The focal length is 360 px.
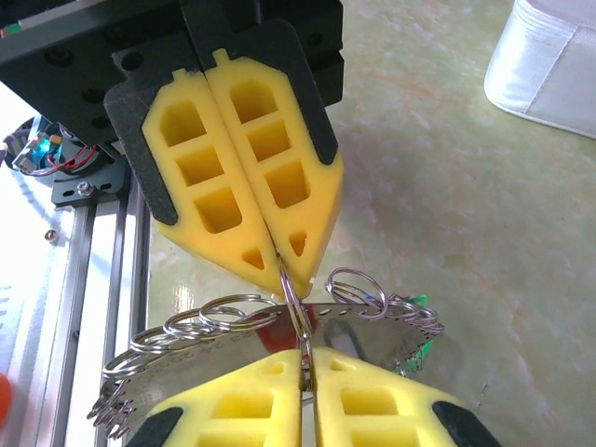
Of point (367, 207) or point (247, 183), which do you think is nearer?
point (247, 183)

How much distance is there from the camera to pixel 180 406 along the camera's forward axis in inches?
2.55

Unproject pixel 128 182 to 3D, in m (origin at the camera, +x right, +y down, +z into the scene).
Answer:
(-0.164, -0.039, 0.345)

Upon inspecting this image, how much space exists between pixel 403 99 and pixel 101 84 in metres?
0.329

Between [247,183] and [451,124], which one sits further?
[451,124]

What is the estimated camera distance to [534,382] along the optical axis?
236mm

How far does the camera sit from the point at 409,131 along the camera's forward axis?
353mm

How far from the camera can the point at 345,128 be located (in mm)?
361

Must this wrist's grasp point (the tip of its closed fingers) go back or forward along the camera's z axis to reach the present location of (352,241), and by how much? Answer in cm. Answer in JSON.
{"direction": "forward", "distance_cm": 20.4}

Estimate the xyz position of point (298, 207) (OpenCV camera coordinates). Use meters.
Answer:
(-0.001, -0.004, 0.094)

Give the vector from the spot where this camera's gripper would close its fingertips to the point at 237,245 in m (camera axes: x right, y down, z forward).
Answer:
(-0.018, -0.031, 0.000)

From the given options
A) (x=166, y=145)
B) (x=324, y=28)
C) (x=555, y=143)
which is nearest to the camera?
(x=166, y=145)

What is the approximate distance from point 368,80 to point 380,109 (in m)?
0.047

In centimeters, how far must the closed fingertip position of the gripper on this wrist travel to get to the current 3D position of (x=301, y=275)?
2.3

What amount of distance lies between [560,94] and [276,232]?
0.341 m

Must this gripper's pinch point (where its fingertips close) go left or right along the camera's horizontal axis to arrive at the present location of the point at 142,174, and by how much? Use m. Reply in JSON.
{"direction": "left", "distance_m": 0.042}

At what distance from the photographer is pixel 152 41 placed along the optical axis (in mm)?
98

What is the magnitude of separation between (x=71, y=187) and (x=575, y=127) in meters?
0.471

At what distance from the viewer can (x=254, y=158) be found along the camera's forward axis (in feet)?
0.304

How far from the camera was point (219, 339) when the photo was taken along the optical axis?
121mm

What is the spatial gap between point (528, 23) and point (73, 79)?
34.0 centimetres

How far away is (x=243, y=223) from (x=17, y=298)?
302mm

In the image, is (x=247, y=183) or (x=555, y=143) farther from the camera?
(x=555, y=143)

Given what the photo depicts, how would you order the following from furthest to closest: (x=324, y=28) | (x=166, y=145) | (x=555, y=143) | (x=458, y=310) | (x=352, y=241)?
1. (x=555, y=143)
2. (x=352, y=241)
3. (x=458, y=310)
4. (x=324, y=28)
5. (x=166, y=145)

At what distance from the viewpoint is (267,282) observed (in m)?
0.094

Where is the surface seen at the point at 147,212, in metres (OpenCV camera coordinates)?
(-0.139, -0.010, 0.330)

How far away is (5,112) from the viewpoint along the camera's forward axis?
0.421m
